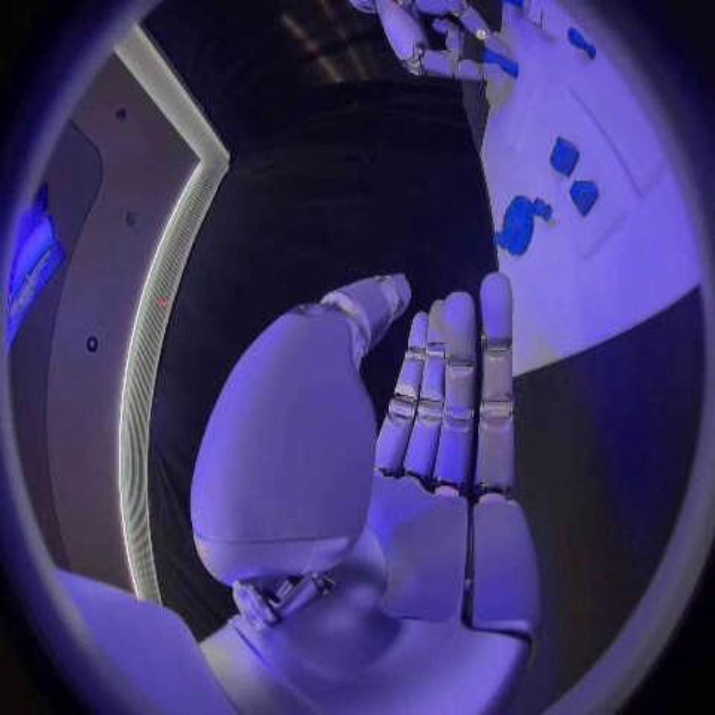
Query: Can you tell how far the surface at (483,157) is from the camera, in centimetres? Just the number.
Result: 27.4
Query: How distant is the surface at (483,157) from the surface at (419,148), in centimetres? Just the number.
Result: 76.5
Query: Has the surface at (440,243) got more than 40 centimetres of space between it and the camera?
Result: Yes
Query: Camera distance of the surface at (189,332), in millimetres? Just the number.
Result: 844
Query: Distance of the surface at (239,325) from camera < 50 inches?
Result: Yes
